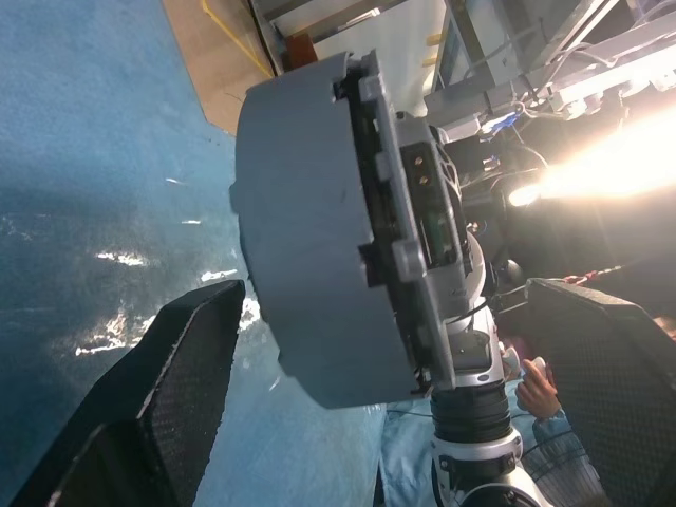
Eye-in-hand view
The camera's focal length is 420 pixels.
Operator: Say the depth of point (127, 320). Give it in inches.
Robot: 6.3
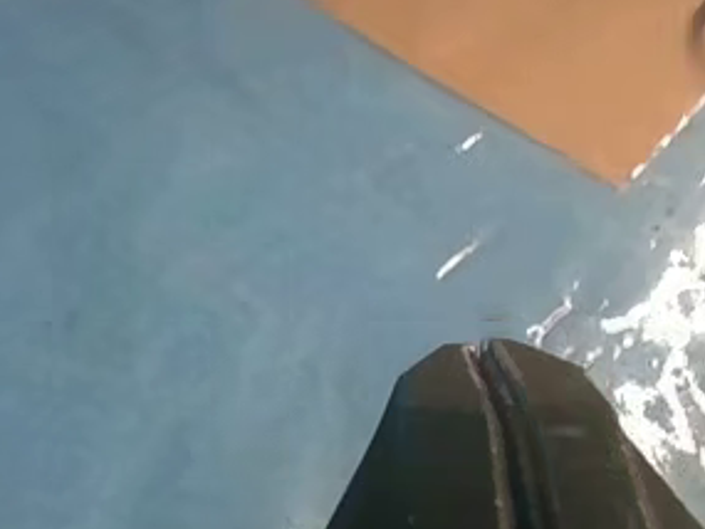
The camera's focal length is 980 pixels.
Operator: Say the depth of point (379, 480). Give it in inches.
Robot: 3.0
